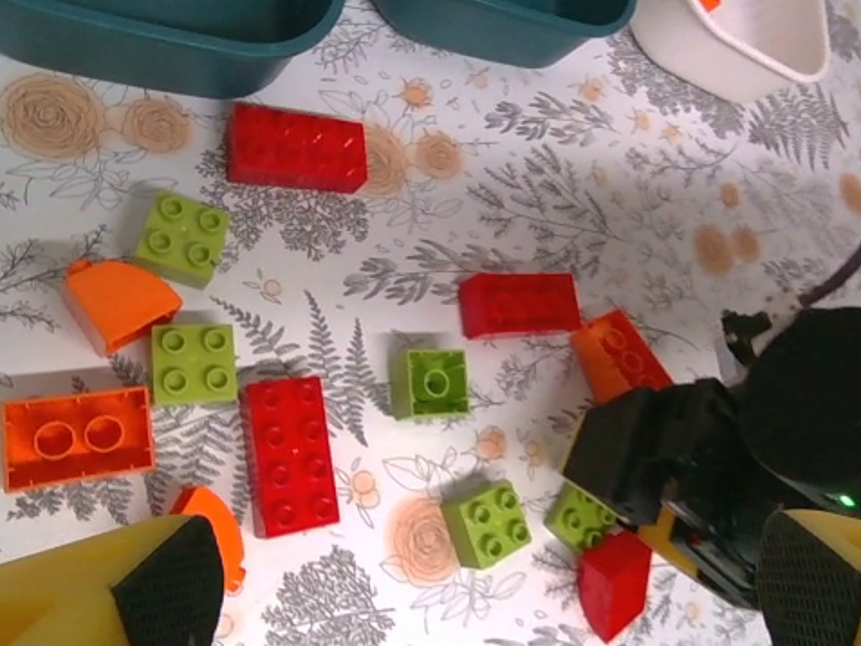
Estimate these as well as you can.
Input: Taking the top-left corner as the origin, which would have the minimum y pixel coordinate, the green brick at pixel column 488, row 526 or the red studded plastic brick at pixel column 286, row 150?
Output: the red studded plastic brick
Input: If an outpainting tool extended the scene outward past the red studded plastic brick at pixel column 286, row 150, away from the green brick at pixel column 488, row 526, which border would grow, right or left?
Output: left
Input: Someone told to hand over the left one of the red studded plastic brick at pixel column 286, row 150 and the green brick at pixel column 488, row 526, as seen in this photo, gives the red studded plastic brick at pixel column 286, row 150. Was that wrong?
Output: no
